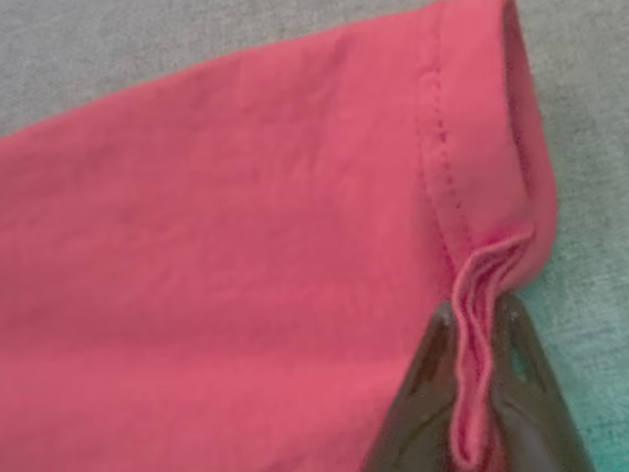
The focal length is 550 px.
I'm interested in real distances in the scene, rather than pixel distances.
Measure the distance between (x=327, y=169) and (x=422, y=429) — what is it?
0.056 m

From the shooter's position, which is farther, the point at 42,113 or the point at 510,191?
the point at 42,113

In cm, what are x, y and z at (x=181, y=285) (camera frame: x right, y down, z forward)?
(-2.4, 1.0, 11.5)

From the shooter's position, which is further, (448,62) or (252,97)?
(252,97)

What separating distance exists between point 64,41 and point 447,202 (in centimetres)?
12.8

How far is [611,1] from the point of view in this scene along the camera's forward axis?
0.113 m

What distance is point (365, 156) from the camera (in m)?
0.105

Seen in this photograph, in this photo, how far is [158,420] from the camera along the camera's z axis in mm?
105

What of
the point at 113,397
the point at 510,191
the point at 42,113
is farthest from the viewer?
the point at 42,113

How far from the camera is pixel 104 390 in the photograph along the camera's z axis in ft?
0.369

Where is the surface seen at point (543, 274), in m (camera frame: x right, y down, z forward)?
(0.041, 0.007, 0.092)

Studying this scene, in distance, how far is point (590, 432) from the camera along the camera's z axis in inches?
3.10

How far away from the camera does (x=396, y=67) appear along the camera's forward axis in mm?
105

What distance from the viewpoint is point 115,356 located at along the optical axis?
117 millimetres

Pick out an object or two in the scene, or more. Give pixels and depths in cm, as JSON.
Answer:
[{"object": "hem", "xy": [477, 315], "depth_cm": 8.6}]

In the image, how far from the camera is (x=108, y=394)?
0.366ft

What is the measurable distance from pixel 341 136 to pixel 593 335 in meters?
0.060
